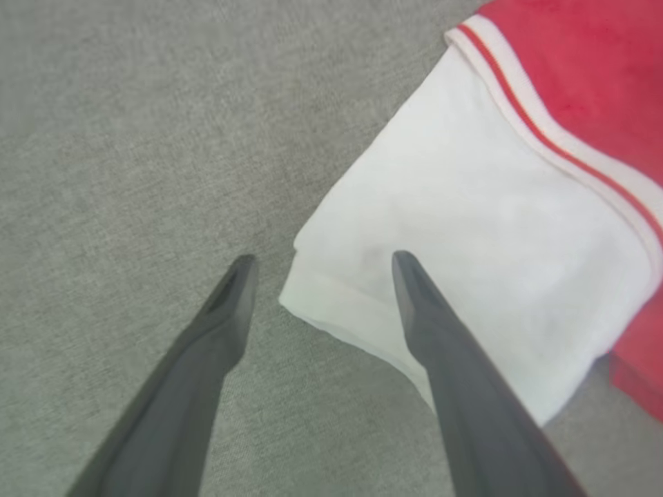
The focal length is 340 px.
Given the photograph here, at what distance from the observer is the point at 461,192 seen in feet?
0.424

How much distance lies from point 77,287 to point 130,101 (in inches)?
3.13

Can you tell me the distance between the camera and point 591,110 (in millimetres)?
123

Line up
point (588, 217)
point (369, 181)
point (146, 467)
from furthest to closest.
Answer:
point (369, 181)
point (588, 217)
point (146, 467)

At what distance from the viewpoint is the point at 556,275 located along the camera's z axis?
4.30 inches

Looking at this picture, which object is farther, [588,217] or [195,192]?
[195,192]

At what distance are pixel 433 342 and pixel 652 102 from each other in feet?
0.425

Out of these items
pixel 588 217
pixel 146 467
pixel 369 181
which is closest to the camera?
pixel 146 467

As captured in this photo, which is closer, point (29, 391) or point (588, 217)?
point (588, 217)

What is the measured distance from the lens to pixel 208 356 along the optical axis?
0.236 ft

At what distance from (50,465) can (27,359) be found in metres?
0.045

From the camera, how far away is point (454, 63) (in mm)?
133

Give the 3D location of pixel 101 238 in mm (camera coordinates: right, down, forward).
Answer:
(-93, -4, 137)

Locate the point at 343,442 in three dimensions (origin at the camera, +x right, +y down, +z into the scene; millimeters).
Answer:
(5, 78, 137)

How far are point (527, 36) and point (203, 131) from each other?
0.446 ft

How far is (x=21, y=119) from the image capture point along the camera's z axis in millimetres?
141

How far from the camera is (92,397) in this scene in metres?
0.137

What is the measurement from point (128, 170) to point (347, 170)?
0.089 meters

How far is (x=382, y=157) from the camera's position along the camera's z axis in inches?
5.29

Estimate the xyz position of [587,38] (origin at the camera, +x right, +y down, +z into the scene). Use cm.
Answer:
(10.4, -8.6, 12.7)

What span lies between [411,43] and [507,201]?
0.077 m

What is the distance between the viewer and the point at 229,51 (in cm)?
13.9

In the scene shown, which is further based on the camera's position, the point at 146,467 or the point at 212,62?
the point at 212,62
